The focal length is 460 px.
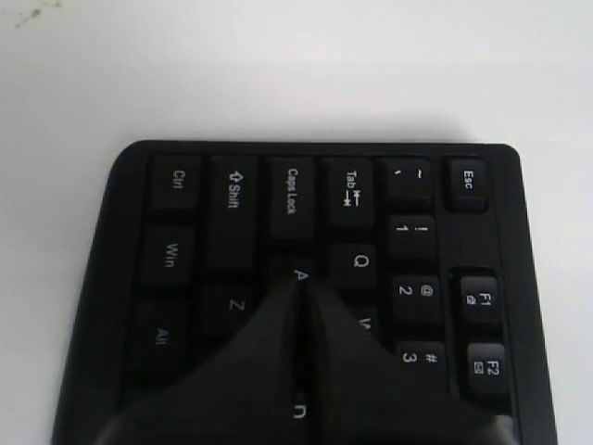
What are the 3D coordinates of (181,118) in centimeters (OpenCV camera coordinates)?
(-4.4, -3.3, 17.6)

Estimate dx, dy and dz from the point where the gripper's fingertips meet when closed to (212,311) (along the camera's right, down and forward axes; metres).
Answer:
(-0.027, -0.001, 0.018)

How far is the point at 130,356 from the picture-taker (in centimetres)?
13.6

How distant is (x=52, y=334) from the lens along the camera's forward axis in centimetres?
15.3

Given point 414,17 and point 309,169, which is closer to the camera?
point 309,169

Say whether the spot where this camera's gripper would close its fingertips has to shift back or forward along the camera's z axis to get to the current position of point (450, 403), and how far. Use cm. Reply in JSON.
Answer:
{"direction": "back", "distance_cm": 6.0}

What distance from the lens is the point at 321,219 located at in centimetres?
14.7

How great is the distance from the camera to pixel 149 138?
174 millimetres

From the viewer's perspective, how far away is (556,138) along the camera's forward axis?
0.177 m

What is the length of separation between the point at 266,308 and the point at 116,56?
0.137 meters

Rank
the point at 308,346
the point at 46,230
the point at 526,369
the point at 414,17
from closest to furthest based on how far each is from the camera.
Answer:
the point at 308,346 → the point at 526,369 → the point at 46,230 → the point at 414,17

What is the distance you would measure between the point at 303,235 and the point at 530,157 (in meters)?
0.096

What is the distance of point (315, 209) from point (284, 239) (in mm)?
14

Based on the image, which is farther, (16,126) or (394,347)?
(16,126)

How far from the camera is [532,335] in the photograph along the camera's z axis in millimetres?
138

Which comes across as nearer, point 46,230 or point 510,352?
point 510,352

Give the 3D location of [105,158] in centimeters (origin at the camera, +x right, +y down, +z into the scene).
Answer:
(-7.1, -1.7, 17.1)

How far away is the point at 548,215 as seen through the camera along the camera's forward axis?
6.60 inches

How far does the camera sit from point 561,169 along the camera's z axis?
173mm

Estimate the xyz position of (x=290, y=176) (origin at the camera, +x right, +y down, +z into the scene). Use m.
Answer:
(-0.002, -0.009, 0.151)

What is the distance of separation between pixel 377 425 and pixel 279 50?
0.526ft

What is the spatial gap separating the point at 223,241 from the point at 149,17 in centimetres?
10.6

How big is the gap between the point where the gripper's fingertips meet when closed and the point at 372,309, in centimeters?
2.8

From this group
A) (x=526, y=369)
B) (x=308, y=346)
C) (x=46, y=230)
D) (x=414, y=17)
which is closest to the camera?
(x=308, y=346)

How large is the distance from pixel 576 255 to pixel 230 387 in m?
0.148

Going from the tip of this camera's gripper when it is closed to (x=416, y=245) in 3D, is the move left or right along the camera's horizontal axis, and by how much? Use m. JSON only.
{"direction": "right", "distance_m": 0.036}

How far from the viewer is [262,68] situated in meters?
0.183
